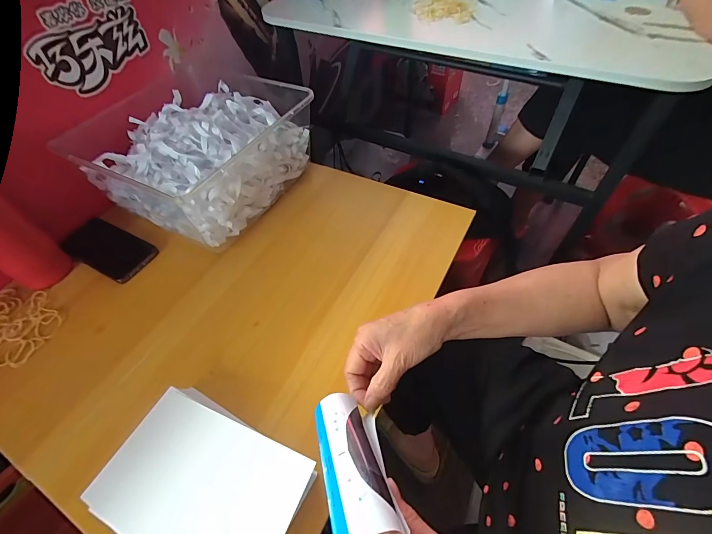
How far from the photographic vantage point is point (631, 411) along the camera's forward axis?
0.742ft

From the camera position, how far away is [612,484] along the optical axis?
0.219 m

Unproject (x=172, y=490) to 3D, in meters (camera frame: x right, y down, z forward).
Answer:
(-0.177, 0.216, 0.334)

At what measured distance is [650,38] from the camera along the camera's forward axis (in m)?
0.554

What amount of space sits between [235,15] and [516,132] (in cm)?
76.6

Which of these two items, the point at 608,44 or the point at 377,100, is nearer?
the point at 608,44

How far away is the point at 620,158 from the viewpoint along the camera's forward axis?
65.8 cm

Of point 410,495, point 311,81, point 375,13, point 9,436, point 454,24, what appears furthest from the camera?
point 311,81

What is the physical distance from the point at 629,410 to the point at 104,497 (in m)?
0.449

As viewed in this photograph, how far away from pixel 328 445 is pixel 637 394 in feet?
0.732

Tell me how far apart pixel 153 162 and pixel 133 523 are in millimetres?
455

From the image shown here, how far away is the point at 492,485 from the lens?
399 mm

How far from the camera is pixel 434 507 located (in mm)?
803

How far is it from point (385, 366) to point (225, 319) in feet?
0.876

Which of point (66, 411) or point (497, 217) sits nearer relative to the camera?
point (66, 411)

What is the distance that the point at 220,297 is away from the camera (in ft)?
1.655

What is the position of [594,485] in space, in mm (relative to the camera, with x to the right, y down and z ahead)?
(157, 144, 229)

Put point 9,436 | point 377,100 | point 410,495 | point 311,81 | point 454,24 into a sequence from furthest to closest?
point 377,100 > point 311,81 > point 410,495 > point 454,24 > point 9,436

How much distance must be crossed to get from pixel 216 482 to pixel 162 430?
85 mm

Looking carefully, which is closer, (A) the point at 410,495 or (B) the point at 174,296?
(B) the point at 174,296

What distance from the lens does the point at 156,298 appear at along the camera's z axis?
510 millimetres

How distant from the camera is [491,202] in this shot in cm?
73.4

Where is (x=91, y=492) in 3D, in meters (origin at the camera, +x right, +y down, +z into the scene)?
(-0.255, 0.217, 0.334)
